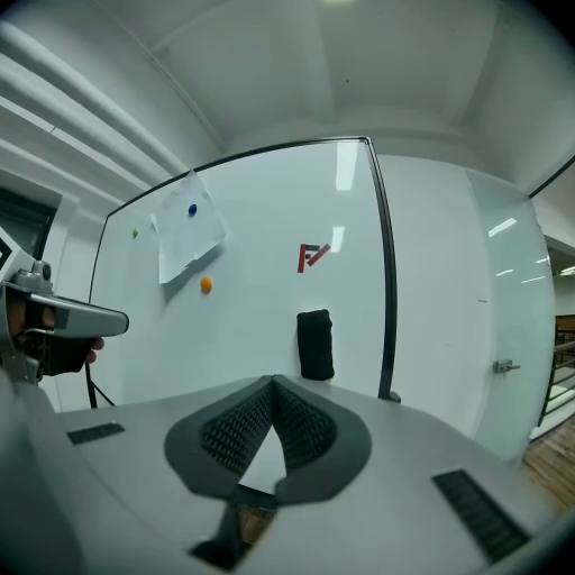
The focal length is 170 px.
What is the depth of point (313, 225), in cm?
32.0
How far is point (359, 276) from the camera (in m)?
0.281
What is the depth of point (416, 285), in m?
0.813
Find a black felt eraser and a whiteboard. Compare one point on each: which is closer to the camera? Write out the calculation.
Black felt eraser: pixel (312, 323), depth ≈ 26.4 cm
Whiteboard: pixel (188, 340), depth ≈ 37.2 cm
Compare the depths: 26.4 < 37.2
Answer: black felt eraser
